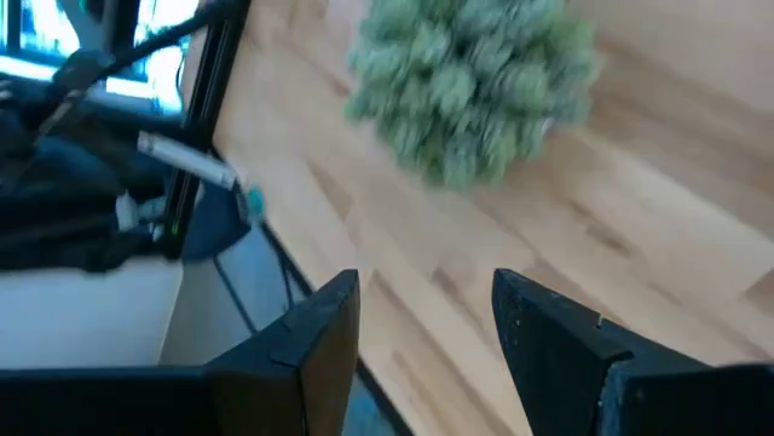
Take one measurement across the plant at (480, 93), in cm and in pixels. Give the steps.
Physical span: about 13.3 cm
Edge pixels: (353, 93), (587, 93)
Span in pixels = 587 - 353 = 234 px
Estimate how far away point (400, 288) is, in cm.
39.4
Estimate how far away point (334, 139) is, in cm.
45.4
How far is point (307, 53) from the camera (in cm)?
48.1
